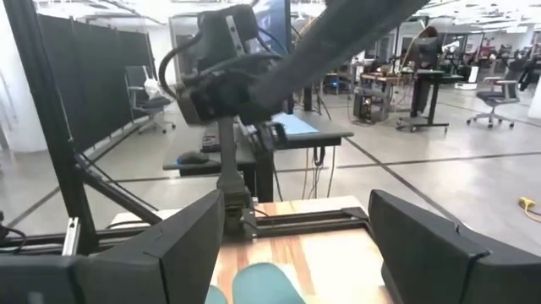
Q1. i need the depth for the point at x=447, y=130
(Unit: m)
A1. About 4.52 metres.

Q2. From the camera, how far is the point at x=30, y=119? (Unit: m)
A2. That's 3.51 metres.

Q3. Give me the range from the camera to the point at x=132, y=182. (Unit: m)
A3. The depth is 2.87 metres.

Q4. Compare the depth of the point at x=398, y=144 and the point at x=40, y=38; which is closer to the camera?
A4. The point at x=40, y=38 is nearer.

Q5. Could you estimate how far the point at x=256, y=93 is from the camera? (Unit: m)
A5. Estimated at 0.33 metres.

